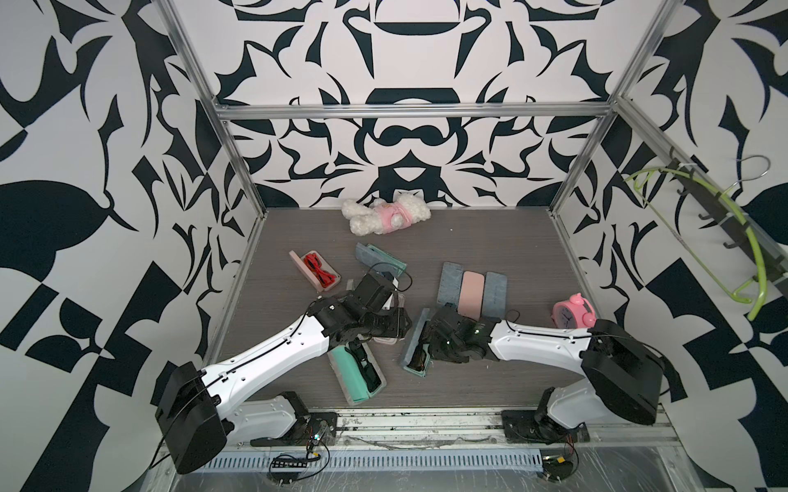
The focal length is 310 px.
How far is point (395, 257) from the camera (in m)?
1.058
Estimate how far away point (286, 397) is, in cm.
66.3
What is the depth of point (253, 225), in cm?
123.8
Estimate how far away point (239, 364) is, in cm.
44.3
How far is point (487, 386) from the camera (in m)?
0.822
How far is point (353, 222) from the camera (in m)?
1.018
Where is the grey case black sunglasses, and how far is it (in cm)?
(417, 360), 83.9 cm
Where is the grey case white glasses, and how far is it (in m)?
(452, 272), 1.005 m
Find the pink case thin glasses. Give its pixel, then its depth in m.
(470, 303), 0.942 m
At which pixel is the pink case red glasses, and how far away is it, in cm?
(312, 263), 102.9 cm
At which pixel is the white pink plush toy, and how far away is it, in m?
(381, 215), 1.079 m
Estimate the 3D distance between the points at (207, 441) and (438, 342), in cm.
52.0
